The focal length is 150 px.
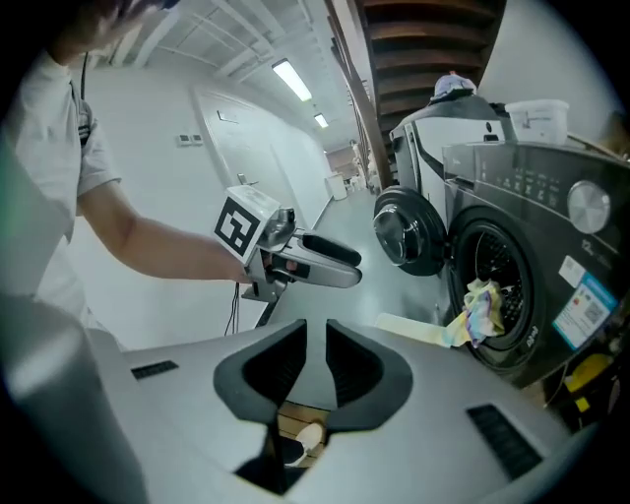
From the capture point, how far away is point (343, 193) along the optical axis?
172.76 inches

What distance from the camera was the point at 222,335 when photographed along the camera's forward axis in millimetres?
764

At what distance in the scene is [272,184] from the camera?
5.414 ft

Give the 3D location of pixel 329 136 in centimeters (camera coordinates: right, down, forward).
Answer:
(41.2, -338.1, 388.7)

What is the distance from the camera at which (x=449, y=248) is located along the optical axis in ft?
1.557

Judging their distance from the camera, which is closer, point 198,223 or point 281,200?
point 198,223

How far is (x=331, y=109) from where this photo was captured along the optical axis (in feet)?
10.183

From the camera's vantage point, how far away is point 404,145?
77.5 cm

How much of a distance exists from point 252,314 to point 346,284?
1.108 metres

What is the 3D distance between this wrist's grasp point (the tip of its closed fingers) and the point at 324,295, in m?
1.165

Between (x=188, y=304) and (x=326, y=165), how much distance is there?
15.885 feet

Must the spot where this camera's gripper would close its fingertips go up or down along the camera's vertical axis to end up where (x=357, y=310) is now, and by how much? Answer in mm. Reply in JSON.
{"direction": "down", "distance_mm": 387}

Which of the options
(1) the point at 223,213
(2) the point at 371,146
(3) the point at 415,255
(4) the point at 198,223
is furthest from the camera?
(2) the point at 371,146

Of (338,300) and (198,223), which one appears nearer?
(198,223)

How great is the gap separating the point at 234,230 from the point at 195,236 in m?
0.110

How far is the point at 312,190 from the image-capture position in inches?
115.72

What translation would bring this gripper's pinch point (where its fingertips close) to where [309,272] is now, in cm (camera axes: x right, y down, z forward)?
(0.0, -2.5, 6.0)

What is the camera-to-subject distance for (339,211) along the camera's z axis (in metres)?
3.296

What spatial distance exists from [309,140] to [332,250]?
4.508 meters

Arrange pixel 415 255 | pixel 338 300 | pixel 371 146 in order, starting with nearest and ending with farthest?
pixel 415 255 → pixel 338 300 → pixel 371 146

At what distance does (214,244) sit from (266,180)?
1603mm

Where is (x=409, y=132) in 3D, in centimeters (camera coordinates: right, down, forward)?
(55.5, -67.9, 65.5)

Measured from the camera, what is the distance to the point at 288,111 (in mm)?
2637

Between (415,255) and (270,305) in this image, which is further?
(270,305)

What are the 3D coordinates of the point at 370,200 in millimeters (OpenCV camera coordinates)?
(1257, -1083, 3204)

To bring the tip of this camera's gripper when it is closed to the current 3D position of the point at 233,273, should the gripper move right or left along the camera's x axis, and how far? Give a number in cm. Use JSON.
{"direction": "left", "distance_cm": 11.2}

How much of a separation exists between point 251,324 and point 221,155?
137.2 cm
